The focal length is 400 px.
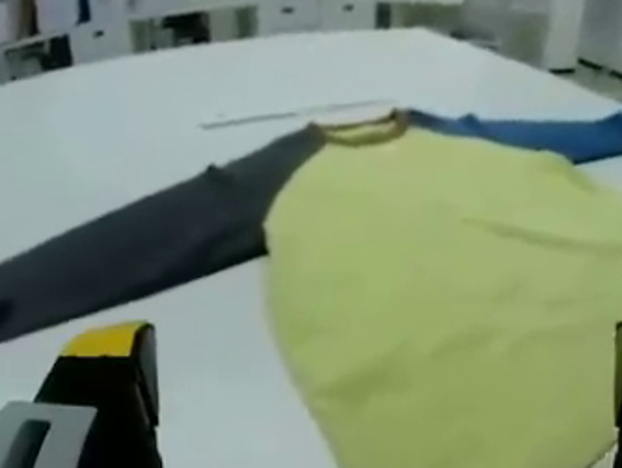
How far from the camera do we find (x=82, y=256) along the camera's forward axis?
28.7 cm

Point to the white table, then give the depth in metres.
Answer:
[332,66], 0.715 metres

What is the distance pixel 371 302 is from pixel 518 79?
65.4 cm

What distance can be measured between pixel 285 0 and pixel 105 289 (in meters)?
2.316

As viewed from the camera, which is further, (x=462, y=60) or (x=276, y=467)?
(x=462, y=60)

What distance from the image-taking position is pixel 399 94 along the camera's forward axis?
0.578m

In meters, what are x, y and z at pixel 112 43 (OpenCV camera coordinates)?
(-1.184, -0.991, 1.864)

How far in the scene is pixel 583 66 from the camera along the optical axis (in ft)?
12.211

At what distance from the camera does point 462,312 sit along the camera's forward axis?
0.770 ft

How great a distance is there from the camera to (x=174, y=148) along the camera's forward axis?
0.441 meters

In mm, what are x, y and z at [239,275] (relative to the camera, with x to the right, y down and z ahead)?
(-51, 30, 277)

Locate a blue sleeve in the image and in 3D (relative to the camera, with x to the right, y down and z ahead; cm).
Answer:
(542, 131), at (30.1, -12.7, 43.9)

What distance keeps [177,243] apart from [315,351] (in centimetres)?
14.2

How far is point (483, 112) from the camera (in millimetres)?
509

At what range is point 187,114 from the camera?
1.734 ft

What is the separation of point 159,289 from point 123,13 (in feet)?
7.511

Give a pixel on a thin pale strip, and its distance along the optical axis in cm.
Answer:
(274, 112), 51.9 cm

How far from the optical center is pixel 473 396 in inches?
7.41

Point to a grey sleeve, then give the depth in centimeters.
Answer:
[125, 243], 29.9 centimeters

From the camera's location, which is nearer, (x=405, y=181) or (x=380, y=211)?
(x=380, y=211)

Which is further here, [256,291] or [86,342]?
[256,291]
